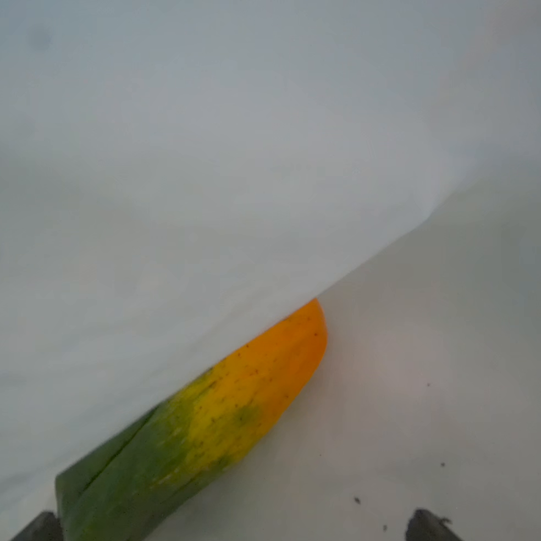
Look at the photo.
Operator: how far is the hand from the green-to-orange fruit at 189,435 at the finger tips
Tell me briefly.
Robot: 3.2 centimeters, roughly.
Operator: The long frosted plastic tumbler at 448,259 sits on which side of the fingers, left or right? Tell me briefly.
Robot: I can't tell, because I don't see any long frosted plastic tumbler.
